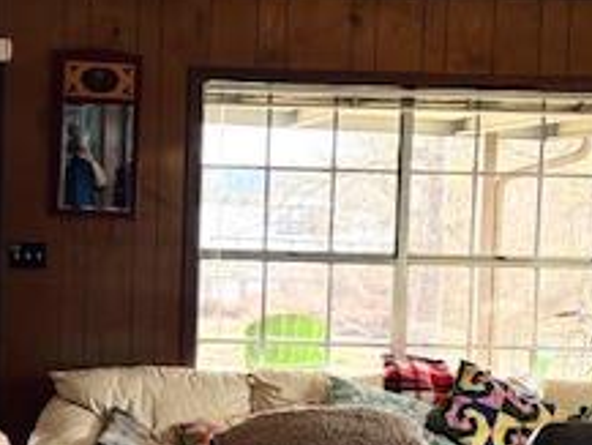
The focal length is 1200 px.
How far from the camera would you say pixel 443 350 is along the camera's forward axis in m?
5.44

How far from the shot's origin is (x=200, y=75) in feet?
16.7

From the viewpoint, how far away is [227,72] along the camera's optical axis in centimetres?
512

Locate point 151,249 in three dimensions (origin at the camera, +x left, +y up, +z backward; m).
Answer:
(0.61, -0.12, -5.06)

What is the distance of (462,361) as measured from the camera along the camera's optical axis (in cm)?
521

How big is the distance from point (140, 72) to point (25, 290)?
1037 millimetres

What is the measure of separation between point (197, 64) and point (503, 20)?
1.34 m

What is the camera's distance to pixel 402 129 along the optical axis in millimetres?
5352

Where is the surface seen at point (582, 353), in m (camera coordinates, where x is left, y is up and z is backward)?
(-1.28, -0.59, -5.55)

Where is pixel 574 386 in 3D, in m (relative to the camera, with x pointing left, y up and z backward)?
(-1.16, -0.69, -5.20)

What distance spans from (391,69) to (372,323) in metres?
1.11

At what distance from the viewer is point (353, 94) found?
5.28 metres

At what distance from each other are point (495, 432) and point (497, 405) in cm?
12

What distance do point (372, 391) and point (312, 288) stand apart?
2.09 ft

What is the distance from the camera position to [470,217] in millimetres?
5454

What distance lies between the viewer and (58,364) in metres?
4.99

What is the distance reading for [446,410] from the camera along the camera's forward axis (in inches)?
193

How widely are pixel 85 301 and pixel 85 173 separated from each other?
54 cm
